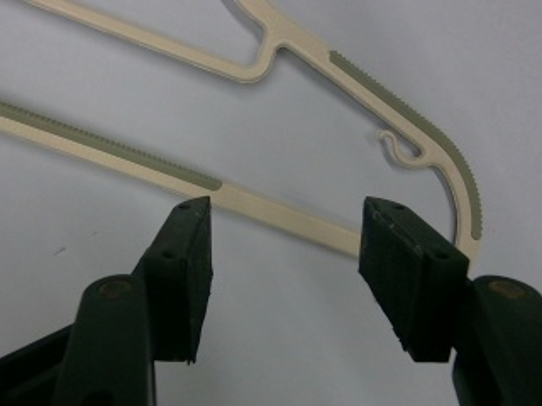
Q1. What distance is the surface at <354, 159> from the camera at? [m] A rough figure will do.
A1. Close to 0.18 metres.

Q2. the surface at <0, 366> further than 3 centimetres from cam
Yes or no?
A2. Yes

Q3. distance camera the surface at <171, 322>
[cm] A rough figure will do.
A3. 7 centimetres or so.

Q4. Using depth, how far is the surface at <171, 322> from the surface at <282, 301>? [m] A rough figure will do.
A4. Close to 0.12 metres.

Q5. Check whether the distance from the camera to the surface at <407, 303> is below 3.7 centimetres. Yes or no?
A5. No

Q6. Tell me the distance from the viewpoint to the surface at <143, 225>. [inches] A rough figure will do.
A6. I'd estimate 7 inches.

